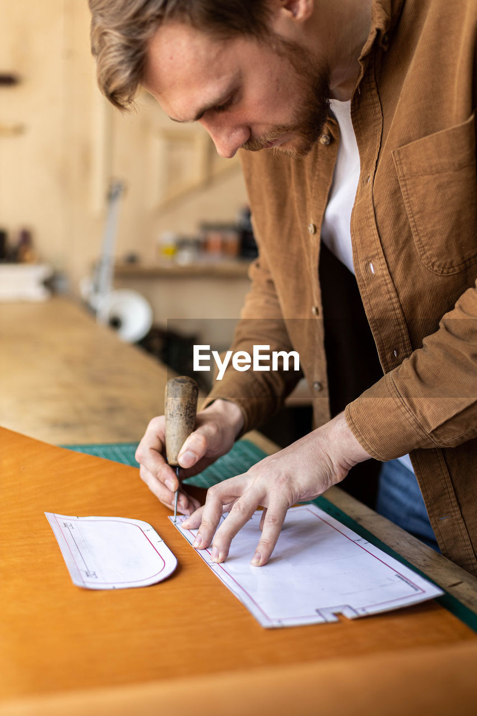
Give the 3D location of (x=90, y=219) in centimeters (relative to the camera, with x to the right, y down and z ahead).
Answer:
(-97, -91, 436)

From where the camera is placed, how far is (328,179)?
106cm

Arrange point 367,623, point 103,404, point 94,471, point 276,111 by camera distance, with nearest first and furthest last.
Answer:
point 367,623 < point 276,111 < point 94,471 < point 103,404

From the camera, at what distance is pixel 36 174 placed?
4191mm

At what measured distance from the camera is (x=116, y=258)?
4.45 metres

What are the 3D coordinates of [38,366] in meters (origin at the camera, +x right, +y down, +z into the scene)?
(-0.62, 0.03, 2.08)

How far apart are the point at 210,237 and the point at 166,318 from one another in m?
0.64

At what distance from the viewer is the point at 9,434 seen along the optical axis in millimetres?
1137

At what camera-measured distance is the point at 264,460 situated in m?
0.85

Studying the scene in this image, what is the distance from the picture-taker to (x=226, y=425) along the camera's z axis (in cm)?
111

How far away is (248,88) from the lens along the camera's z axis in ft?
2.66

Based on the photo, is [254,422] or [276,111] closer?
[276,111]

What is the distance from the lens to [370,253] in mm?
941

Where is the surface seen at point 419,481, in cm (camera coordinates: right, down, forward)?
(26, 18, 98)

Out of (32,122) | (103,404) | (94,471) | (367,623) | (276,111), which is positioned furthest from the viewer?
(32,122)

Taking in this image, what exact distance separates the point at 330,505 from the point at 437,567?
0.23 meters

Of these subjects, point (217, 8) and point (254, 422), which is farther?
point (254, 422)

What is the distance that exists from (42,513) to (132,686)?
430 mm

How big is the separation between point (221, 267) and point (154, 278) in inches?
19.3

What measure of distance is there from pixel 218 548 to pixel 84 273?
3.83 m

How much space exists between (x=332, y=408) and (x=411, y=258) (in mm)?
398

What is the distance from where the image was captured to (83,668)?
1.82ft

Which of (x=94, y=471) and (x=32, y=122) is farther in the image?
(x=32, y=122)
